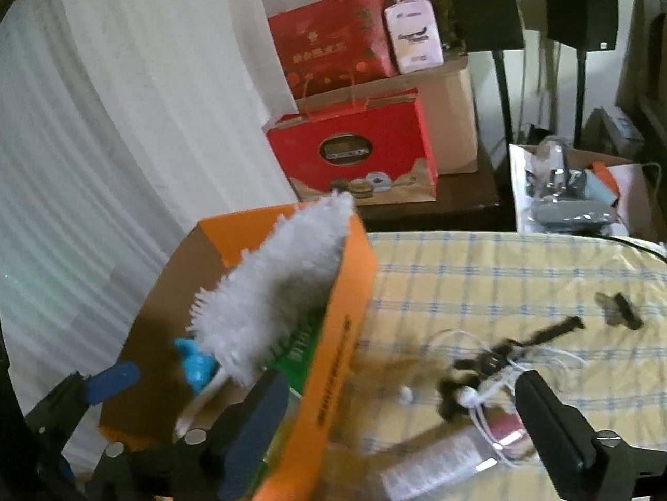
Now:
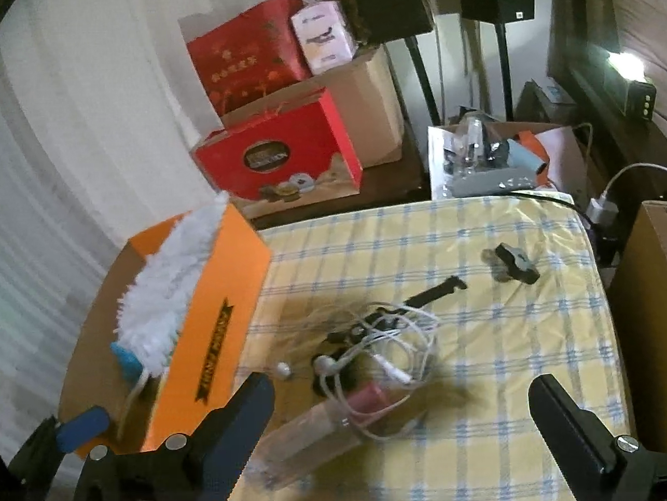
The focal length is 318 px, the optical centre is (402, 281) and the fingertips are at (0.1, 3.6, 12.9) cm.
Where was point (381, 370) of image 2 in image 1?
[510, 400]
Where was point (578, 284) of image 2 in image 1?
out of view
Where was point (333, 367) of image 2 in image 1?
[478, 398]
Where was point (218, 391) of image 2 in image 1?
[330, 412]
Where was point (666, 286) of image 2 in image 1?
out of view
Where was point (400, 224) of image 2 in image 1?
[518, 254]
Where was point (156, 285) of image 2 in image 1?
[257, 289]
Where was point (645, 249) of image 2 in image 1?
out of view
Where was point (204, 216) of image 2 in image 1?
[322, 218]
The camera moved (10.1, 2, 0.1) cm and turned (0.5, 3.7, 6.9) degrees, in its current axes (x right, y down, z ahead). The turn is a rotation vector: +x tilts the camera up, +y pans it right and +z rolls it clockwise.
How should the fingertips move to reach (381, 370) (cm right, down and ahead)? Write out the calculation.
Same point in image 1: (510, 400)
Lens distortion: too large to triangulate
Estimated depth ≈ 24.3 cm
Right of the camera = (x - centre x) * depth / focal length = (381 - 402) * 24.3 / 318 = -1.6 cm
Down from the camera = (y - centre y) * depth / focal length = (370 - 281) * 24.3 / 318 = 6.8 cm
Offset = (right, down, depth) - fingertips = (-1.6, 6.8, 24.3) - (0.1, 3.6, 12.9) = (-1.7, 3.2, 11.4) cm
Between the fingers? no
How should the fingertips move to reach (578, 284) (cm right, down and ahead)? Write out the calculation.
Same point in image 1: out of view, so can't triangulate
Estimated depth ≈ 24.2 cm
Right of the camera ≈ 15.1 cm
Down from the camera ≈ 0.2 cm
Offset = (right, down, depth) - fingertips = (15.1, 0.2, 24.2) - (0.1, 3.6, 12.9) = (15.0, -3.4, 11.3) cm
Between the fingers? no
